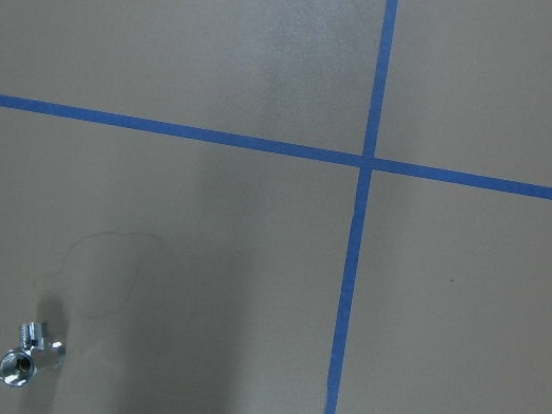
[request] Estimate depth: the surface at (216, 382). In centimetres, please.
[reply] about 38.5 cm
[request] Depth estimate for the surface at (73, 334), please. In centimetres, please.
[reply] about 38.8 cm
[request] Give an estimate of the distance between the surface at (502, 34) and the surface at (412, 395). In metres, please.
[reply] about 0.312 m
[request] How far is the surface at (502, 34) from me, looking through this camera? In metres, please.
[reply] about 0.421 m
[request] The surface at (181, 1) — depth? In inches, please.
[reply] about 16.6 in
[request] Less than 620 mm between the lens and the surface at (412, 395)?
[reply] yep
